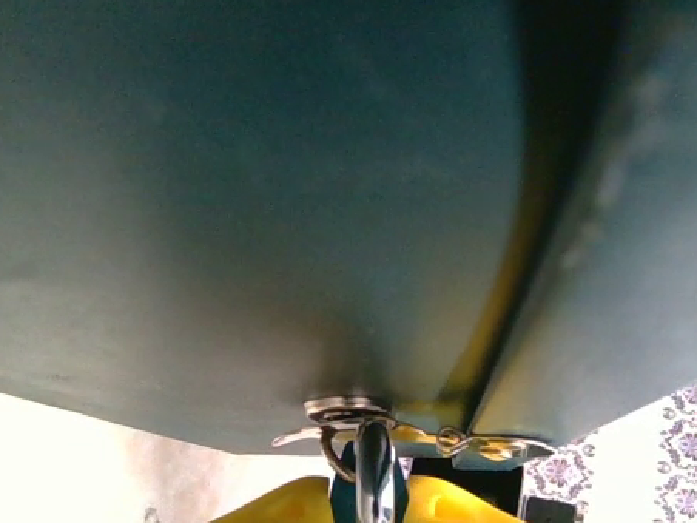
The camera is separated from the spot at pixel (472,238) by 5 cm.
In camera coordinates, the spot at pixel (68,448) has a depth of 13 cm.
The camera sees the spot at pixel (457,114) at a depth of 4 cm.
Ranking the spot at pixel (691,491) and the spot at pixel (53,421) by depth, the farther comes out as the spot at pixel (691,491).
